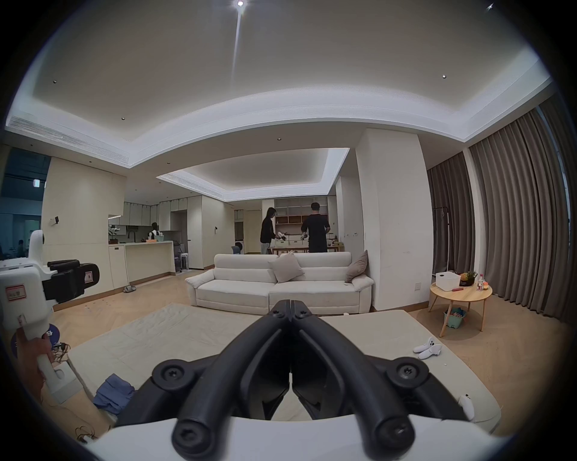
Tell me which of pixel (x=280, y=268) and pixel (x=171, y=229) sits nearer to the lens. Tell me briefly.
The closer one is pixel (x=280, y=268).
Estimate the real-world distance between pixel (x=171, y=229) and pixel (x=280, y=268). Tell me briefly.
~4.79 meters
How far does pixel (x=227, y=160) lie from the point of view of this shot? Tell me briefly.
Looks like 3.29 meters.
In terms of distance from the camera, does pixel (x=380, y=139) exceed pixel (x=227, y=276)?
No.
Report the depth value at pixel (x=149, y=155). Tell me briefly.
The camera is 2.01 meters from pixel (x=149, y=155).
what depth is pixel (x=274, y=122) at
Tell me briefly.
Depth: 1.77 meters.
